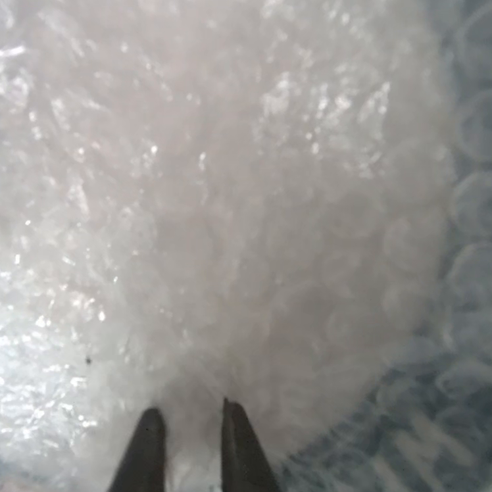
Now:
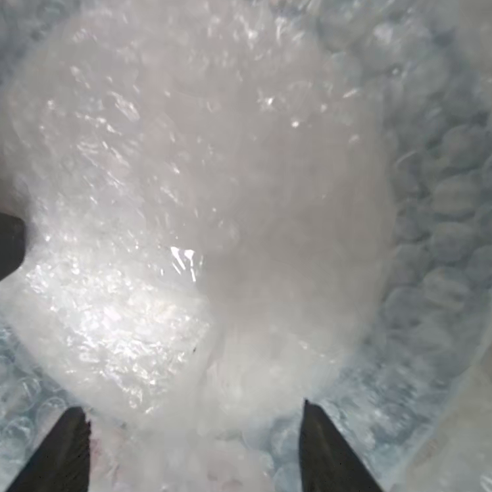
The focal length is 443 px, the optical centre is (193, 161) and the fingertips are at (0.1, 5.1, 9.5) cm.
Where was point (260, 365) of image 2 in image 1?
[252, 382]
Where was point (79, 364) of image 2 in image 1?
[2, 422]
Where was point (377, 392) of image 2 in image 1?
[442, 406]
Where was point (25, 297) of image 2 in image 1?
out of view
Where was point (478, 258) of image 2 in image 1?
out of view
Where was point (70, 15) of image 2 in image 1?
out of view
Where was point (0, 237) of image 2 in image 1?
out of view
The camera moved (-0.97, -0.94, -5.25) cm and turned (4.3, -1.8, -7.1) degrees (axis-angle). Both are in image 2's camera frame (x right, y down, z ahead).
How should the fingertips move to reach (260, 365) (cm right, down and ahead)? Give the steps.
Same point in image 1: (252, 382)
Lens distortion: small
Without the rotation = (252, 382) rotated by (-4.3, 1.8, 7.1) degrees = (238, 433)
Disparity in y = 433 - 365 = 68 px
Pixels from centre = 433 - 161 = 272 px
Depth = (focal length * move down - pixels from centre * move ahead) / disparity = (443 * (-0.94) - 272 * (-5.25)) / 68 = (-416.42 - (-1428)) / 68 = 1011.58 / 68 = 14.9 cm
Right of the camera ~ 2.3 cm
Down from the camera ~ 6.4 cm
Offset = (right, down, depth) - fingertips = (2.3, 6.4, 14.9) - (0.1, 5.1, 9.5) = (2.2, 1.3, 5.4) cm
Between the fingers? no
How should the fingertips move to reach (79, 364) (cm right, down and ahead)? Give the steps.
Same point in image 1: (2, 422)
Lens distortion: small
Without the rotation = (2, 422) rotated by (-4.3, 1.8, 7.1) degrees = (-24, 438)
Disparity in x = -24 - 79 = -103 px
Pixels from centre = -24 - 193 = -217 px
Depth = (focal length * move right - pixels from centre * move ahead) / disparity = (443 * (-0.97) - (-217) * (-5.25)) / (-103) = (-429.71 - 1139.25) / (-103) = -1568.96 / (-103) = 15.2 cm
Right of the camera ~ -3.9 cm
Down from the camera ~ 6.5 cm
Offset = (right, down, depth) - fingertips = (-3.9, 6.5, 15.2) - (0.1, 5.1, 9.5) = (-4.0, 1.4, 5.7) cm
Between the fingers? no
